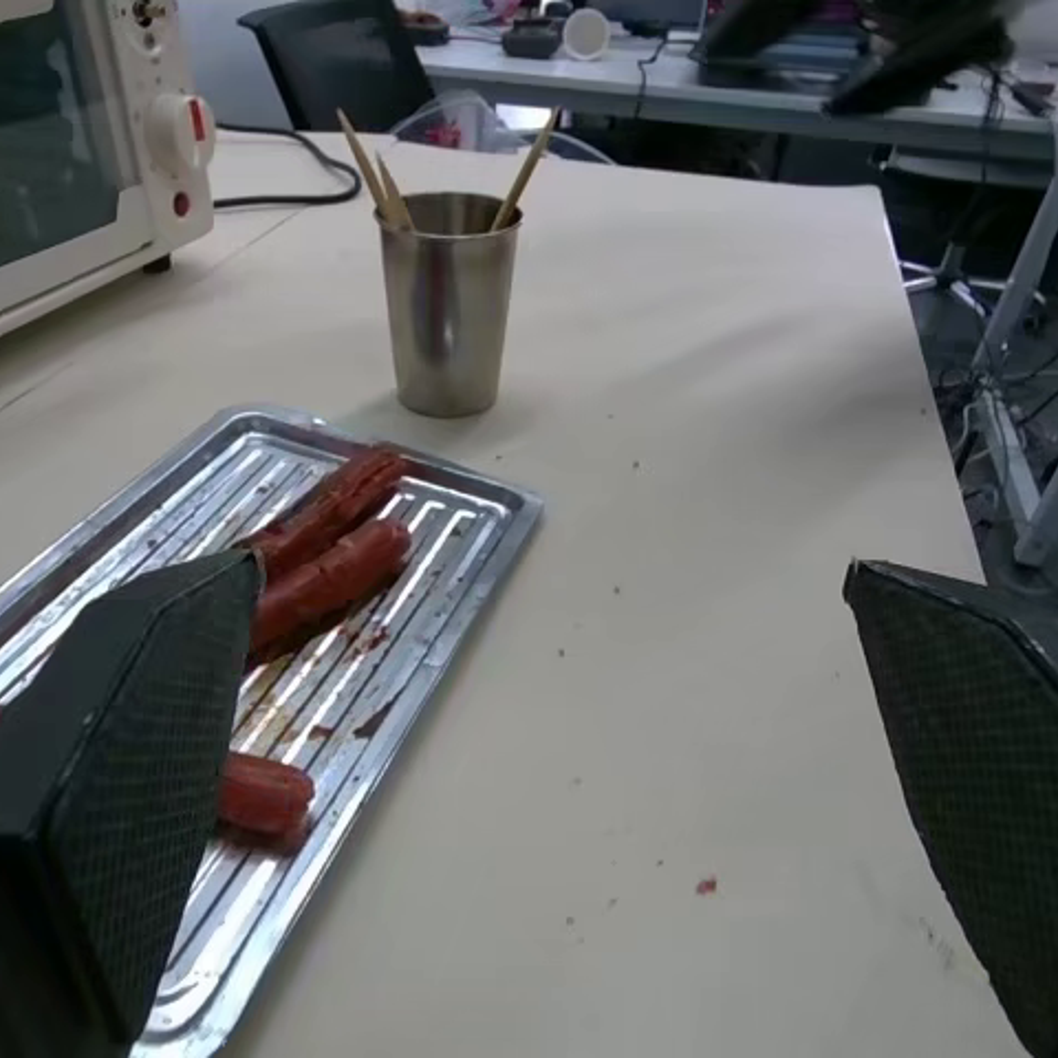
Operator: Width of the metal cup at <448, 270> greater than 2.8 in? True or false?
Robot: False.
